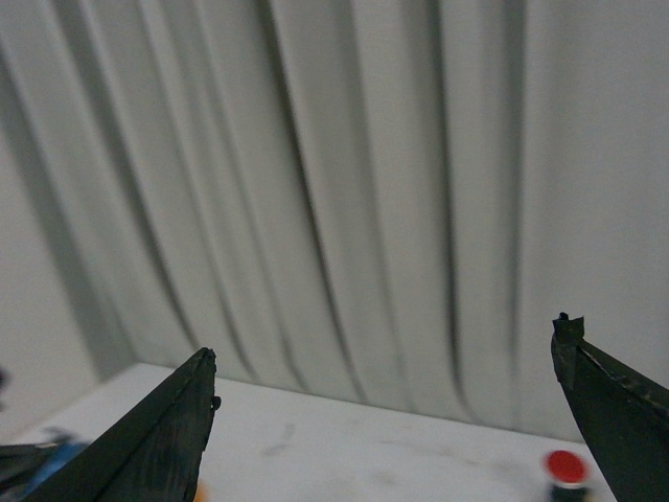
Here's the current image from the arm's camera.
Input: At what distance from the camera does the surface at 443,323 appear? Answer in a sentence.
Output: The range from the camera to the surface at 443,323 is 515mm.
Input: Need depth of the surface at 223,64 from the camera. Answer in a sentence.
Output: The z-distance from the camera to the surface at 223,64 is 505mm.
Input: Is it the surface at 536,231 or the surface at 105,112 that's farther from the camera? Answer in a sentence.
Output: Of the surface at 536,231 and the surface at 105,112, the one with the larger depth is the surface at 105,112.
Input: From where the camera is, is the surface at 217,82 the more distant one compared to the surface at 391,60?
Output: Yes
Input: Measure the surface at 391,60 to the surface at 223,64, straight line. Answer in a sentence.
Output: Going straight from the surface at 391,60 to the surface at 223,64 covers 218mm.
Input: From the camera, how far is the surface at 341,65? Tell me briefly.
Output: The surface at 341,65 appears at a camera distance of 447mm.
